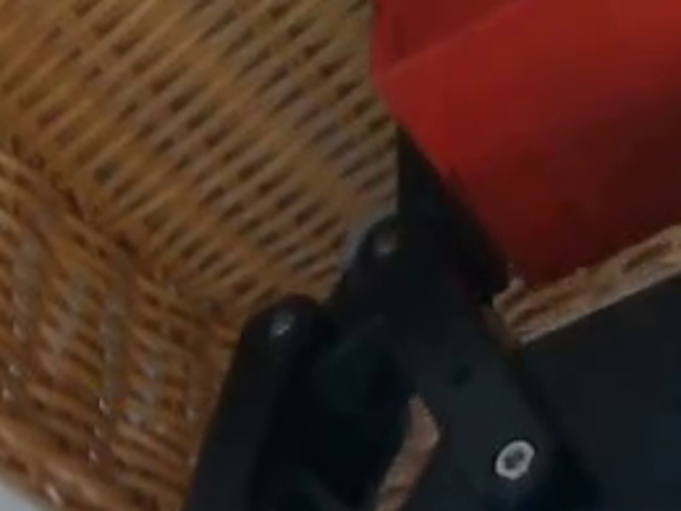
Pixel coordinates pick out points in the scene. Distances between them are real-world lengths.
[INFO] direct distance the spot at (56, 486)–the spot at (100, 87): 8 cm
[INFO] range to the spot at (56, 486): 33 cm
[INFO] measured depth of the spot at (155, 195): 34 cm
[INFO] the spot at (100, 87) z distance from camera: 33 cm
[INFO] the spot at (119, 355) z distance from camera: 34 cm
